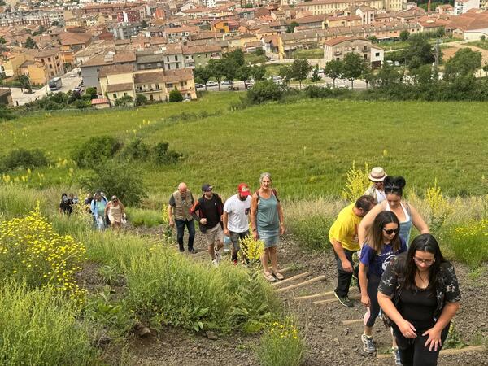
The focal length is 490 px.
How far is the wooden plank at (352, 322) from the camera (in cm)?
574.6
